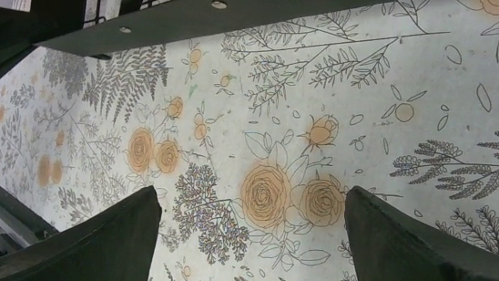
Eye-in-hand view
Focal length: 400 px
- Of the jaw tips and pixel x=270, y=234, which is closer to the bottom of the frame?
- pixel x=270, y=234
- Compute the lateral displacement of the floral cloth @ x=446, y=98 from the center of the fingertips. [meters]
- 0.09 m to the right
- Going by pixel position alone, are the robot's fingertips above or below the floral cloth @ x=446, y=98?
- below
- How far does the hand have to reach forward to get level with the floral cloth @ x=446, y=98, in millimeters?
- 50 mm
